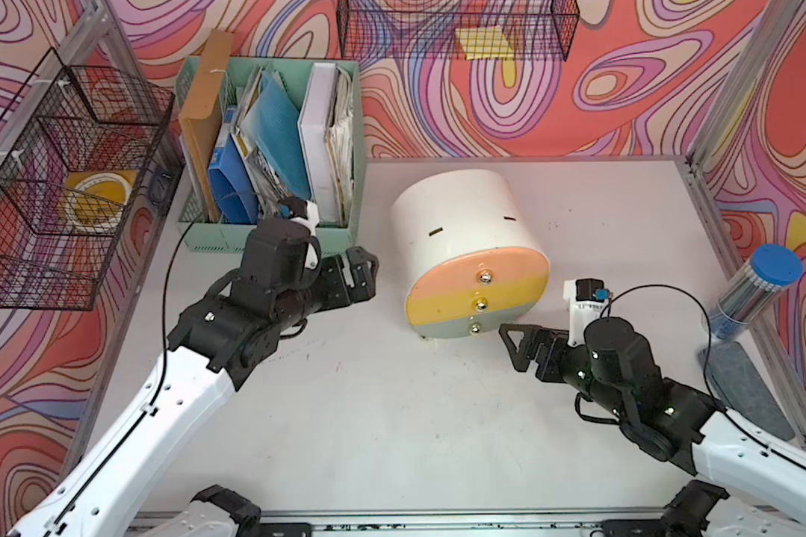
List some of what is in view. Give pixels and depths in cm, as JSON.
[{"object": "blue-capped clear tube", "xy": [769, 270], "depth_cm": 80.9}]
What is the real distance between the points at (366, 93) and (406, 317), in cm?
50.0
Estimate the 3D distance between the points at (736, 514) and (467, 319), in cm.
43.2
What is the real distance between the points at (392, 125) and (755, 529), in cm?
90.9
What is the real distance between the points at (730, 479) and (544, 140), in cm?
80.3
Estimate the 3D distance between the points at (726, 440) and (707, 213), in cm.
72.7
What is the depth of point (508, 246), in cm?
78.9
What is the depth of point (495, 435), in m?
0.86
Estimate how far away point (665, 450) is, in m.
0.58
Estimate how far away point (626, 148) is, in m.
1.25
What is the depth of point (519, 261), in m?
0.77
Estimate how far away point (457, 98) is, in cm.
115.1
